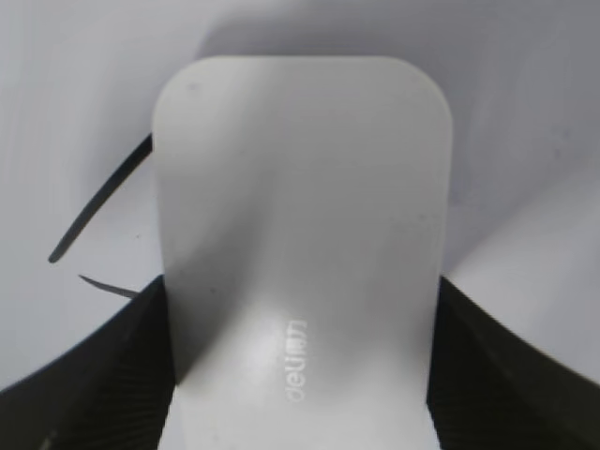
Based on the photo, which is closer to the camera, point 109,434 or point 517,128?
point 109,434

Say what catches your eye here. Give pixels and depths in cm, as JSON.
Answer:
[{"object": "eraser", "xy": [300, 235], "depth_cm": 9.8}]

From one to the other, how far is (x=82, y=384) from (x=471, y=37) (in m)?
0.118

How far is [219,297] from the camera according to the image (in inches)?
4.03

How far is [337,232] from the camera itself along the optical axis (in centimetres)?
9.8

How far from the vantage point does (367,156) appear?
0.095m

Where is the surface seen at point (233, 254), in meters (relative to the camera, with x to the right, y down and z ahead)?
(-0.015, 0.010, 0.100)

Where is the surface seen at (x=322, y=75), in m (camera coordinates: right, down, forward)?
(0.004, -0.027, 0.092)

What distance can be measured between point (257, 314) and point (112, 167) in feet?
0.249

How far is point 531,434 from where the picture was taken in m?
0.062

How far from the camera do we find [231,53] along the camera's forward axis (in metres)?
0.129

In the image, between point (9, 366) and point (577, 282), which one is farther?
point (9, 366)

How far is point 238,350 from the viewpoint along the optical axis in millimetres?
106

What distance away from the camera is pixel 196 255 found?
0.329 ft

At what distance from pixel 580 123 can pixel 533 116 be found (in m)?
0.013

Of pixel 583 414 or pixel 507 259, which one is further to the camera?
pixel 507 259

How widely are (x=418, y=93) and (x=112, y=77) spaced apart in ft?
0.298

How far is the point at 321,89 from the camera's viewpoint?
93 millimetres
